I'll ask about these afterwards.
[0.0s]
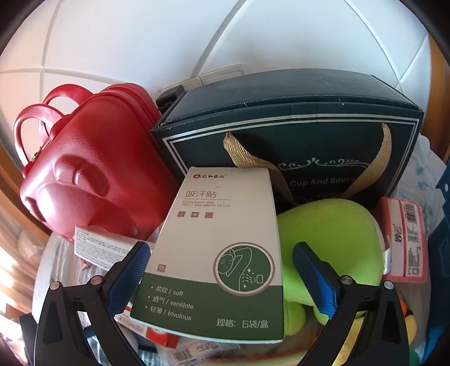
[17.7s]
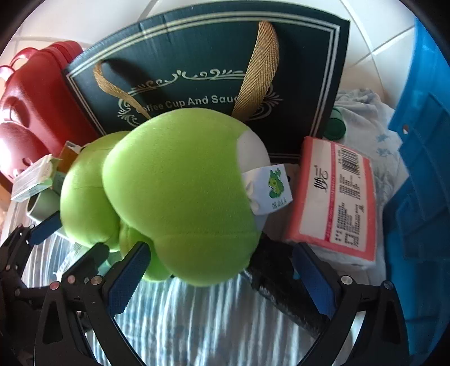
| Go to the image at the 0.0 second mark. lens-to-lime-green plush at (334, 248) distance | 9 centimeters |
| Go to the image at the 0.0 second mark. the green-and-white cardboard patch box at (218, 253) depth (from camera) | 9 centimeters |
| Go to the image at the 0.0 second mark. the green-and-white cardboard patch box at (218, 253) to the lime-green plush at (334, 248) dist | 8 centimeters |
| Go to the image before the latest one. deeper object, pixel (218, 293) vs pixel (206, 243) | pixel (206, 243) |
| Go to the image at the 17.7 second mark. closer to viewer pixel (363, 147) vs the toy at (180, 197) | the toy at (180, 197) |
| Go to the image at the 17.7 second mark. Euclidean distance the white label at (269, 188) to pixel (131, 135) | 9 centimeters |
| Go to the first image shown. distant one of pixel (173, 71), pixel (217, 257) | pixel (173, 71) |
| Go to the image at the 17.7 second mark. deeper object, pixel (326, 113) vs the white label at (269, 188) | pixel (326, 113) |
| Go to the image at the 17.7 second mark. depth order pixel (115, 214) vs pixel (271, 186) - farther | pixel (115, 214) |
